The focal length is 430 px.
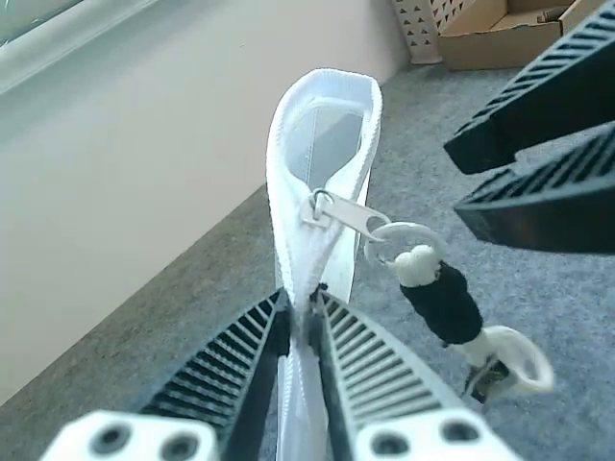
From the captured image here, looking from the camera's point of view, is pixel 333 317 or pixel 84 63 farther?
pixel 84 63

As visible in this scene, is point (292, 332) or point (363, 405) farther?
point (292, 332)

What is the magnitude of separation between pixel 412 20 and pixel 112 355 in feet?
2.076

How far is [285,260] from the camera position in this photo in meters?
0.150

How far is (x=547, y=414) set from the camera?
0.740 ft

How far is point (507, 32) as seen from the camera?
0.532 metres

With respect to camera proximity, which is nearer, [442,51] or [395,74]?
[442,51]

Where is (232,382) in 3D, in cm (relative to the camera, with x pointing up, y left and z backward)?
(-3.3, 1.7, -9.5)

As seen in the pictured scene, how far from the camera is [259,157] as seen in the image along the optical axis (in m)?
0.594

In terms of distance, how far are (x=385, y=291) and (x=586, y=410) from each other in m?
0.155

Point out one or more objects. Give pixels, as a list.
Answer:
- cardboard box [500, 28]

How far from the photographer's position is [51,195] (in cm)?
44.8

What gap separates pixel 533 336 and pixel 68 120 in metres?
0.460

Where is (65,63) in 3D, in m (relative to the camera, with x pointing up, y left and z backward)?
(0.167, 0.243, -0.435)

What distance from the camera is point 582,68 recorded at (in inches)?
4.29

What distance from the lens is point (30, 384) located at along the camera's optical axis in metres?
0.461

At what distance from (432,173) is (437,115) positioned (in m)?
0.131

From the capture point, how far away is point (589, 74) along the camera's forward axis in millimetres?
109
